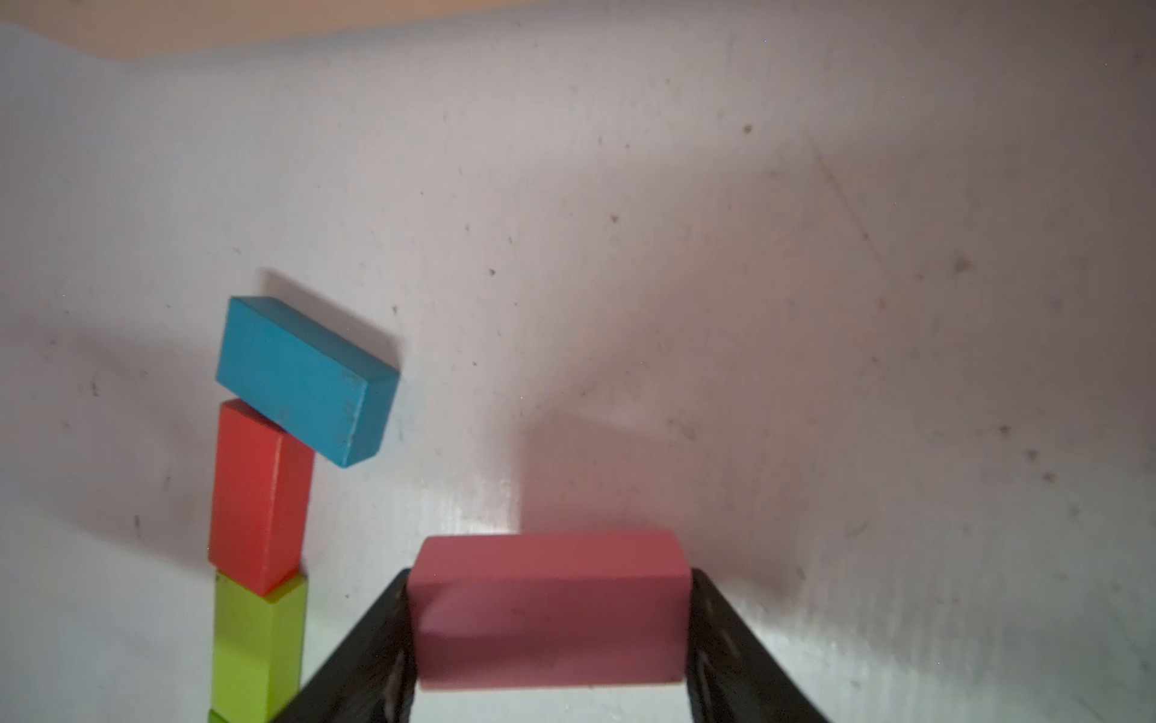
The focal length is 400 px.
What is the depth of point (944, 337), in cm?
8.5
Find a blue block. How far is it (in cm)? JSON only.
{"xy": [319, 385], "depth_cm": 12.2}
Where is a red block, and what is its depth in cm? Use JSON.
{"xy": [536, 611], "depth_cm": 8.2}
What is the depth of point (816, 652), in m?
0.10
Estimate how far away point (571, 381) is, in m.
0.11
